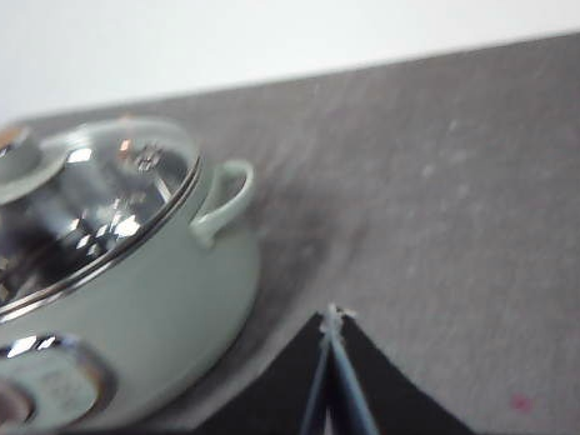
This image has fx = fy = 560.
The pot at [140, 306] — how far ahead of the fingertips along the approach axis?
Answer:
Estimated 0.189 m.
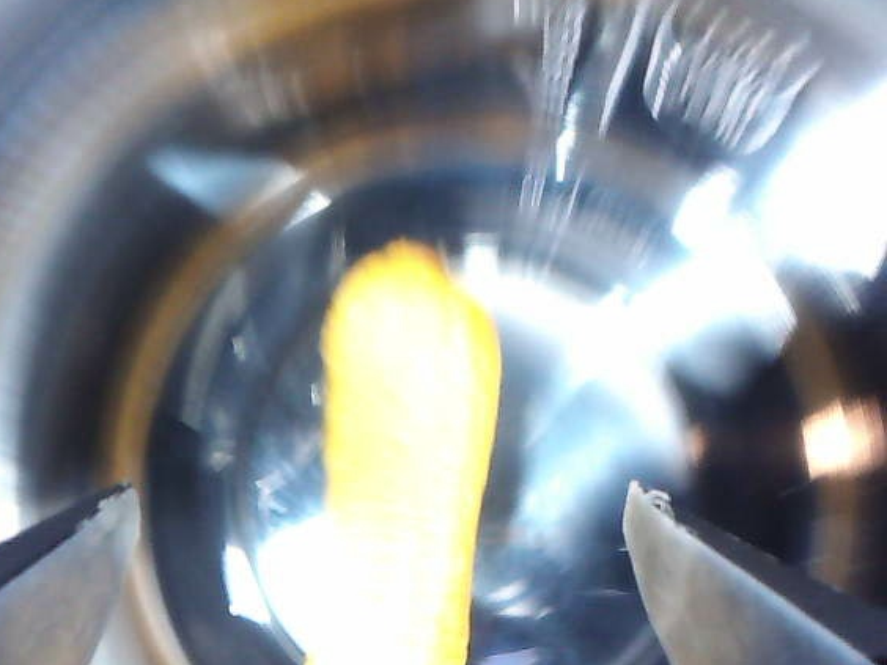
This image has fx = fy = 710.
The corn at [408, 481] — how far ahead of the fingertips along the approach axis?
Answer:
Estimated 0.033 m.
